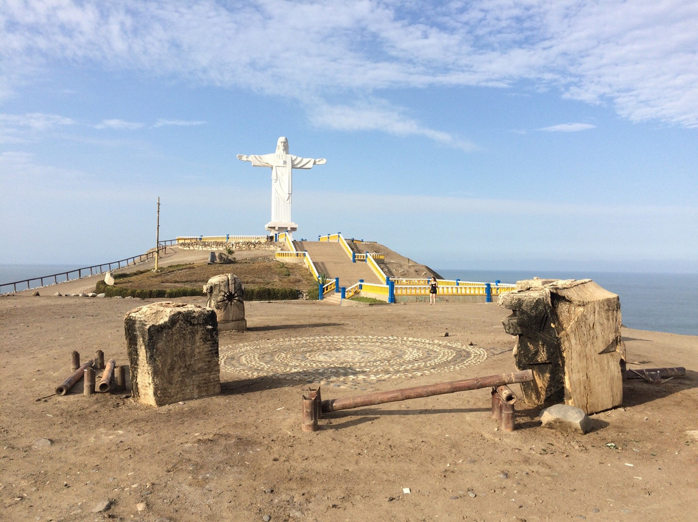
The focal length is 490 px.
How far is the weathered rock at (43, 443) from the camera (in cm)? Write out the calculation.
Endpoints: (32, 445), (51, 441)
True size ~ 24.3 cm
Apparent size = sqrt((51 - 32)**2 + (445 - 441)**2) = 19 px
Depth = focal length * true size / apparent size = 490 * 24.3 / 19 = 626.7 cm
